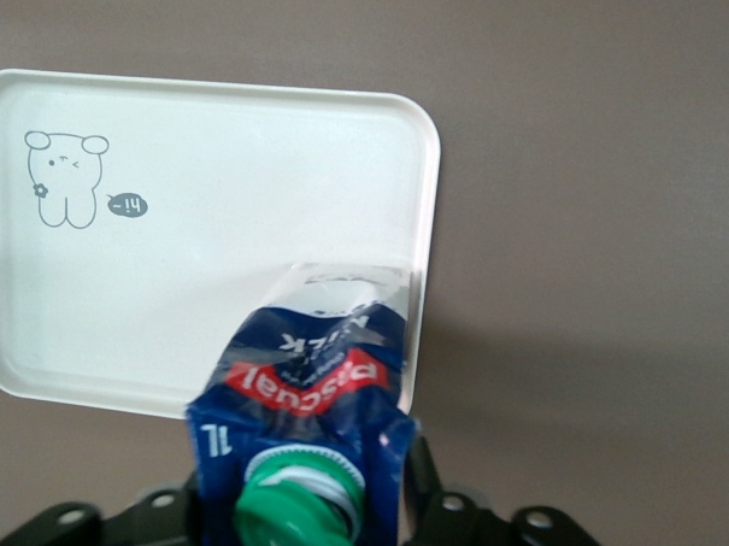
Q1. how much further does the gripper need to advance to be level with the tray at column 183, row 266
Answer in inches. Just the number.
A1. 6.1

Q2. Is the tray to the gripper's left or to its right?
A2. left

Q3. If I'm the end effector, what's the offset to the milk from my fingertips in inches?
A3. left: 0.1; up: 1.4; back: 1.0

Q4. how far sideways is the green cap from the tool tip
Answer in inches.
A4. left: 0.1

